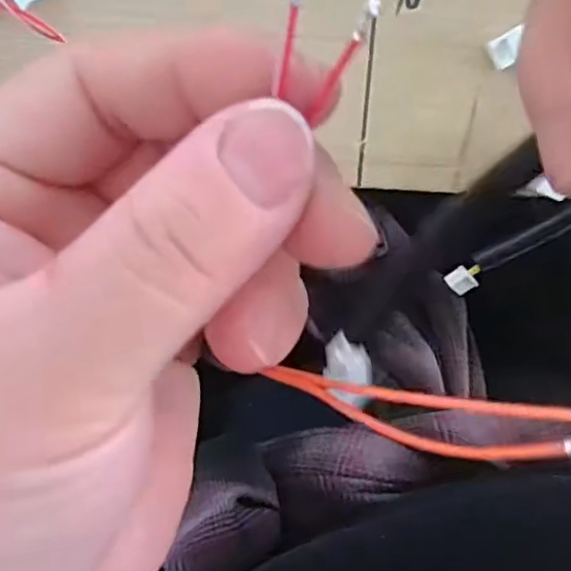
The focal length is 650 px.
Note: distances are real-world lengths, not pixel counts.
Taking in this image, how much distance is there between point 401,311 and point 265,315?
0.722 feet

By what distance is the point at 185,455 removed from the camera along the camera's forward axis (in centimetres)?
13.5

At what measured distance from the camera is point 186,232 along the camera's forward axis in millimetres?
85

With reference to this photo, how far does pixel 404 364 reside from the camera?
31.0 centimetres

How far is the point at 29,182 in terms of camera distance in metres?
0.100

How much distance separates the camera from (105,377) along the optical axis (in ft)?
0.276

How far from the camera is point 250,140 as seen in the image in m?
0.089

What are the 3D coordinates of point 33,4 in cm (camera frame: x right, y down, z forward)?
(-9.1, -10.2, 22.7)

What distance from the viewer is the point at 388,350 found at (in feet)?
1.027

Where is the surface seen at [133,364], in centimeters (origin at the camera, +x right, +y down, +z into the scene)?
(-2.0, 1.1, 8.6)

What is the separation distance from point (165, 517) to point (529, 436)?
0.635ft

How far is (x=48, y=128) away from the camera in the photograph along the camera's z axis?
0.098 m

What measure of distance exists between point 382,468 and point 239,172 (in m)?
0.217

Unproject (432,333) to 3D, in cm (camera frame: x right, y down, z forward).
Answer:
(7.0, 2.3, 31.9)

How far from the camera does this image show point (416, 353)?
0.310 meters
